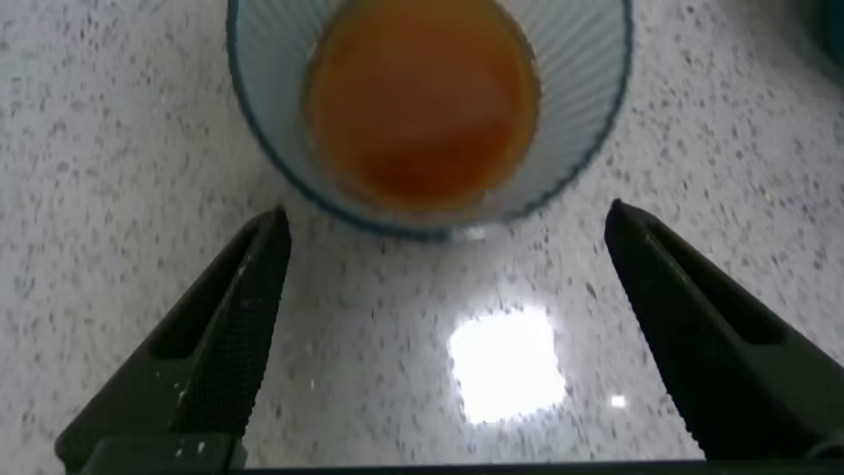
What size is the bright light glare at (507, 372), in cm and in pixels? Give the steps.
Physical size ≈ 5.1 cm
Edge pixels: (494, 313), (518, 416)
Size in the image = sqrt((518 - 494)^2 + (416 - 313)^2) = 106 px
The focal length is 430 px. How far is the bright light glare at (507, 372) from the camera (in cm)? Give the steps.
Distance from the camera = focal length * physical size / size in the image = 430 * 5.1 / 106 = 20.7 cm
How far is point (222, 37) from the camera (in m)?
0.19
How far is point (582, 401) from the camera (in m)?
0.20
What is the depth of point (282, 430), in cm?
19.8
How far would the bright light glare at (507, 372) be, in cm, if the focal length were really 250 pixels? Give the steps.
Distance from the camera = focal length * physical size / size in the image = 250 * 5.1 / 106 = 12.0 cm
